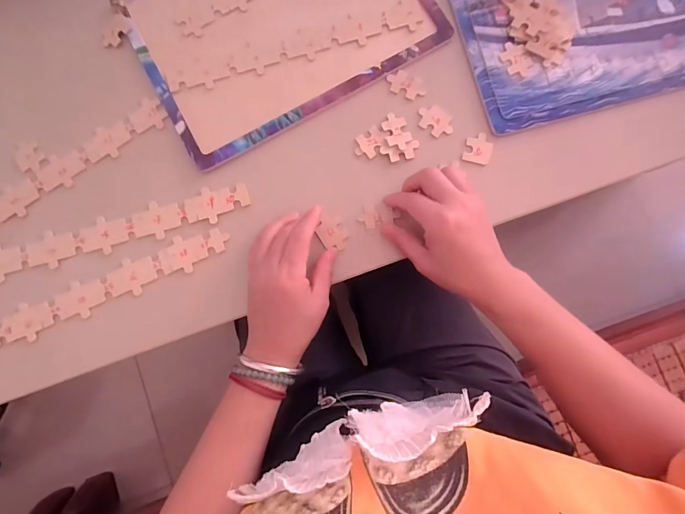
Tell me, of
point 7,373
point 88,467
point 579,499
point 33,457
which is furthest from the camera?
point 88,467

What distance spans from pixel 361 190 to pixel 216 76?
19.1 cm

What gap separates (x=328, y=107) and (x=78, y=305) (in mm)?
316

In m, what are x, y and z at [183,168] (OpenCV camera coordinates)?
(-0.160, -0.089, 0.383)

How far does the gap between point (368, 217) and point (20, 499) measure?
3.994 feet

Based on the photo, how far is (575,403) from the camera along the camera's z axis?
1.009 feet

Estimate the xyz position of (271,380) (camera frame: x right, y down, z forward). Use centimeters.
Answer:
(-6.0, 10.4, 32.1)

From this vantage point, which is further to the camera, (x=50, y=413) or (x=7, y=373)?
(x=50, y=413)

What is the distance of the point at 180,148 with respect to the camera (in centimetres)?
38.5

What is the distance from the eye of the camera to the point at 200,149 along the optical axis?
1.248 ft

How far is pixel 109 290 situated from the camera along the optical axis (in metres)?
0.37

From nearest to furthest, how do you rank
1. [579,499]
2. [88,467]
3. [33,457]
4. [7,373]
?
[579,499], [7,373], [33,457], [88,467]

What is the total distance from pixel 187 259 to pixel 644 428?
41.2cm

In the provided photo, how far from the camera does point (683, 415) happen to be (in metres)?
0.28

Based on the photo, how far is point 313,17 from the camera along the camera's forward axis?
1.287ft

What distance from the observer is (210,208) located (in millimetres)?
380

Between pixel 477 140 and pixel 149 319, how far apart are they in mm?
371

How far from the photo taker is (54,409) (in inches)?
38.65

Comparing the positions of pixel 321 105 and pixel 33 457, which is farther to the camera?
pixel 33 457

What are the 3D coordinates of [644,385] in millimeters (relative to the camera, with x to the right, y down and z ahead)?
(234, 99, 294)

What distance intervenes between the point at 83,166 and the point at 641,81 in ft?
1.86

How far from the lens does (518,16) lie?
379mm
